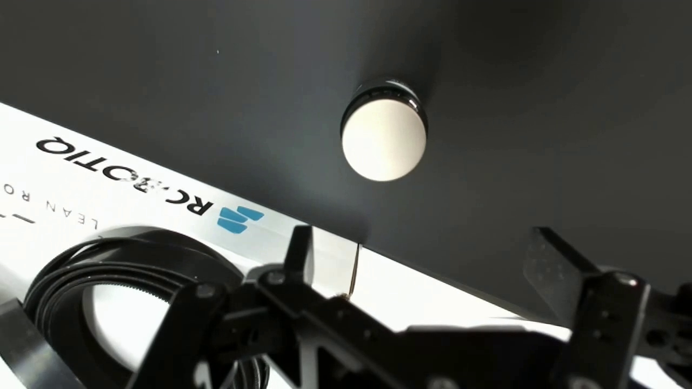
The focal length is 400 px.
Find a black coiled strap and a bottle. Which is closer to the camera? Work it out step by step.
Black coiled strap: pixel (141, 281), depth ~ 28.3 cm
Bottle: pixel (384, 140), depth ~ 25.6 cm
Depths: 25.6 < 28.3
Closer: bottle
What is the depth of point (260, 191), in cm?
40.8
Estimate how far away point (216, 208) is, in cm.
37.6
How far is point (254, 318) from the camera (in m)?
0.112
